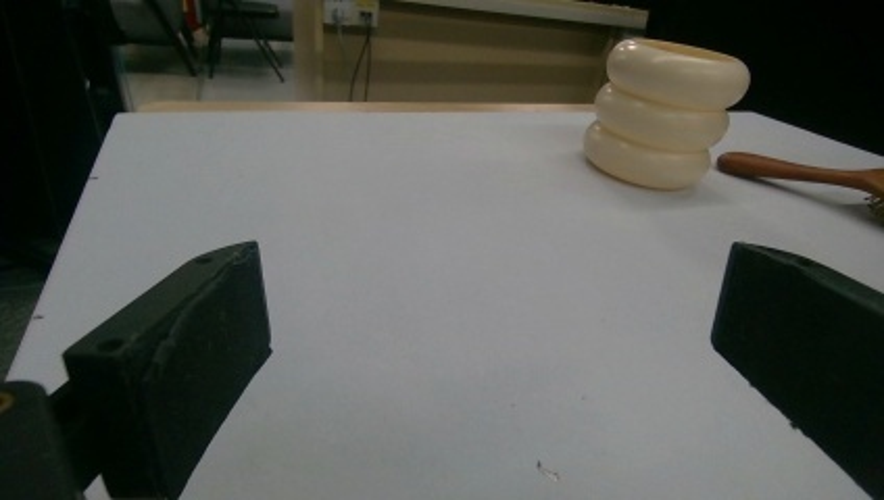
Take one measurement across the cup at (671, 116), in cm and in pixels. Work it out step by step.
Actual size ≈ 10.0 cm
Edges: (596, 94), (724, 132)
Size in pixels = √((724 − 596)² + (132 − 94)²) = 134 px
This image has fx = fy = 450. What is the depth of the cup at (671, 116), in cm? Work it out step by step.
Distance from the camera = focal length × actual size / size in pixels = 450 × 10.0 / 134 = 33.6 cm
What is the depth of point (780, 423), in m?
0.17
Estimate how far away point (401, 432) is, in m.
0.15
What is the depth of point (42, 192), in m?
1.14
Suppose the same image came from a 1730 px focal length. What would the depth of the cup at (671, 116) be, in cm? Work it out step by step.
Distance from the camera = focal length × actual size / size in pixels = 1730 × 10.0 / 134 = 129.1 cm
